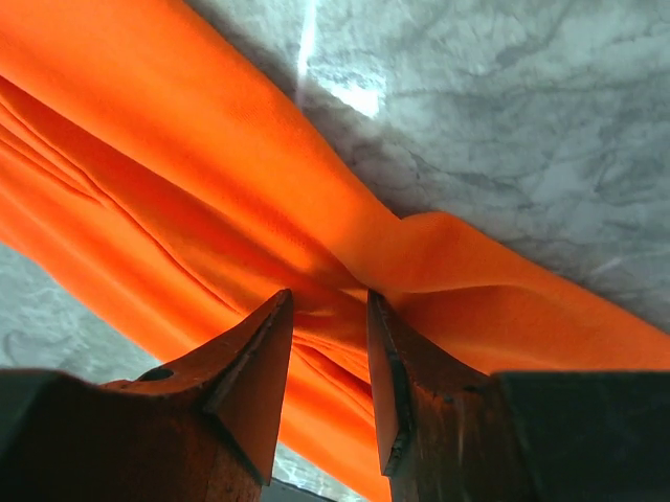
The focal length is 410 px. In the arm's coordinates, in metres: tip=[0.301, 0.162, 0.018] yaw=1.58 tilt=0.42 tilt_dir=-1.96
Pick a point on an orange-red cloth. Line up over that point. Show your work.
Orange-red cloth: at (169, 185)
Where the gripper would land: (332, 293)
Error right in the image ≈ -0.069 m
Error up in the image ≈ 0.029 m
Image right, in the arm's axes = (cos(yaw), sin(yaw)) = (cos(1.58), sin(1.58)) = (-0.009, 1.000)
Image up, in the arm's axes = (-sin(yaw), cos(yaw)) = (-1.000, -0.009)
Move = error right × image right + error up × image up = -0.069 × (-0.009, 1.000) + 0.029 × (-1.000, -0.009) = (-0.028, -0.069) m
Target = tip + move = (0.301, 0.162) + (-0.028, -0.069) = (0.273, 0.093) m
Length of the move = √((-0.028)² + (-0.069)²) = 0.074 m
Lined up already (within 0.02 m)? 0.074 ≥ 0.02, so no
